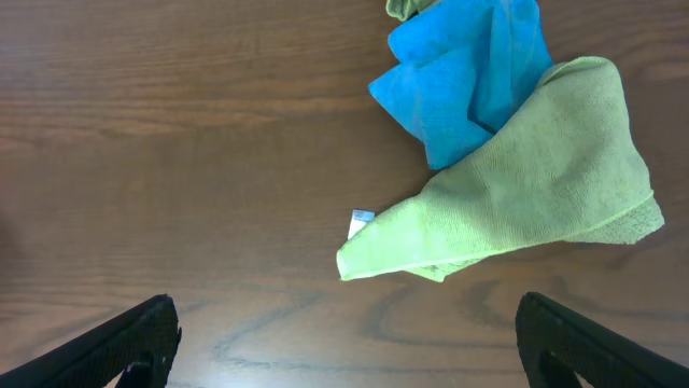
* **L/R offset to the tag:** Right: 1.9 centimeters.
* **measured fingertip distance to the light green rag at <551, 184>:** 26.2 centimeters.
* **the cloth at <469, 50> distance from fingertips:** 29.5 centimeters.
